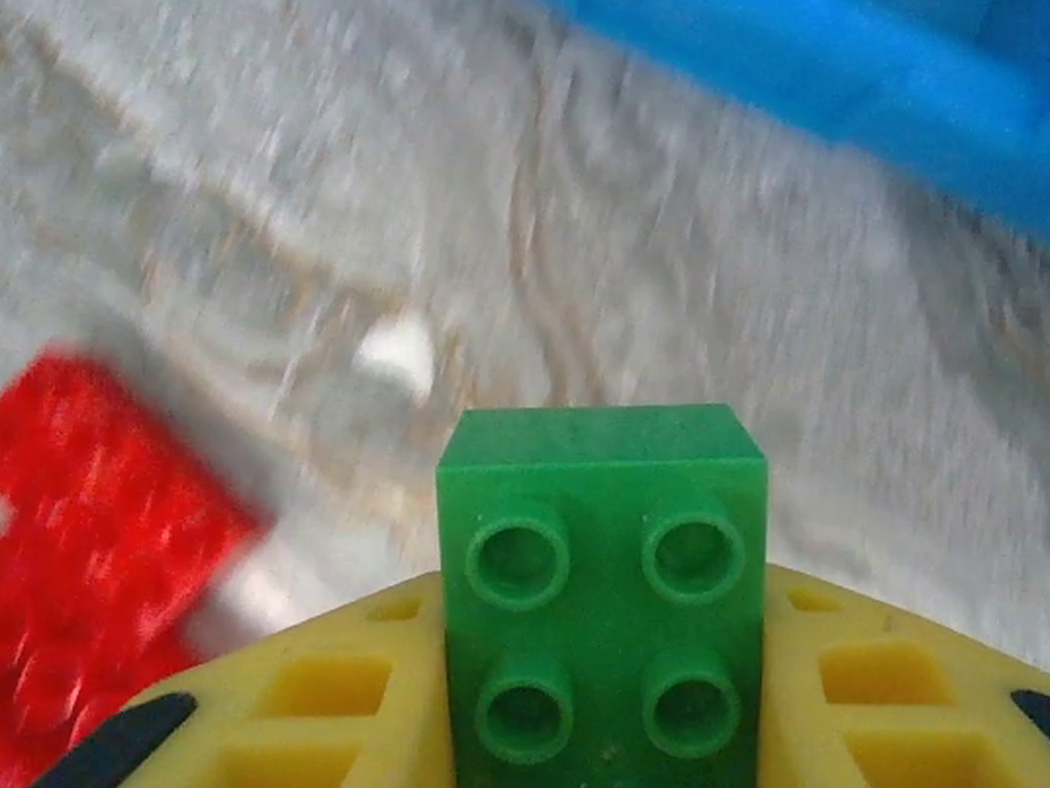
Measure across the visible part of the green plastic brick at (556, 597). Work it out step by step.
Real span ≈ 3.2 cm
Endpoints: (445, 597), (763, 597)
Span in the image = 763 - 445 = 318 px
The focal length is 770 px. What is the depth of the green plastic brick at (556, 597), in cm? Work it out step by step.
Distance from the camera = focal length · real span / span in the image = 770 · 3.2 / 318 = 7.7 cm
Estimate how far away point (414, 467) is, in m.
0.190
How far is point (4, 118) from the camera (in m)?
0.198
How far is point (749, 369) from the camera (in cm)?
19.7
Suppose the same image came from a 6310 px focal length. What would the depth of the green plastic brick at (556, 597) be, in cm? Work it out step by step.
Distance from the camera = focal length · real span / span in the image = 6310 · 3.2 / 318 = 63.5 cm
